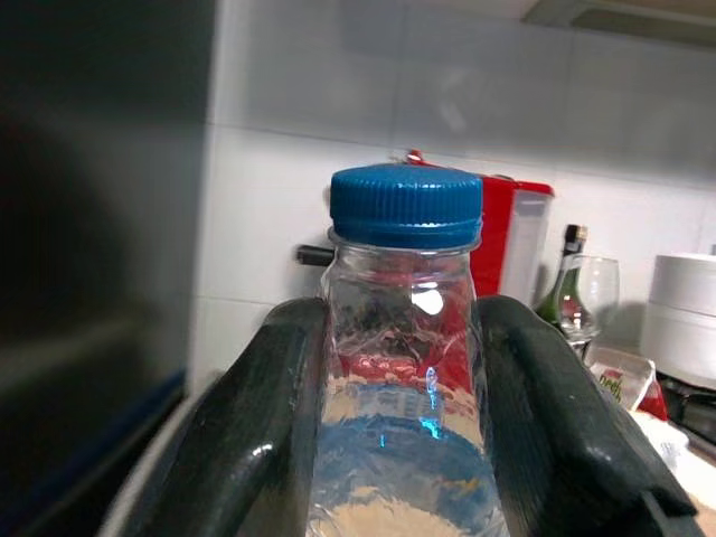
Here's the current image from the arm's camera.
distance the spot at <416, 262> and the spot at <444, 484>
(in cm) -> 4.6 cm.
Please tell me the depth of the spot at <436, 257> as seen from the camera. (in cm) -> 8.3 cm.
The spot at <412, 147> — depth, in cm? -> 71.6 cm.
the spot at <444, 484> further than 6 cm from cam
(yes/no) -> Yes.
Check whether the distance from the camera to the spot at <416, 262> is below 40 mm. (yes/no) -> No.
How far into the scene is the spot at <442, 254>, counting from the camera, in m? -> 0.083 m.
